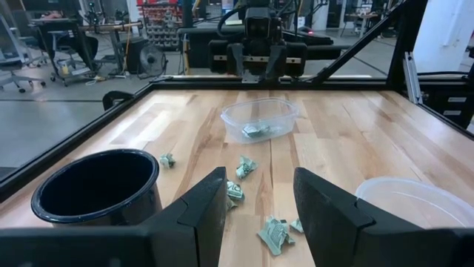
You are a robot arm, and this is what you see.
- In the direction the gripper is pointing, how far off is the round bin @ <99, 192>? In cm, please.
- approximately 13.5 cm
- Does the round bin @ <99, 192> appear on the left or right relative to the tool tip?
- left
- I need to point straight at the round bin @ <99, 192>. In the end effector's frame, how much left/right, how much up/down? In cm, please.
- left 16.9 cm; down 9.7 cm
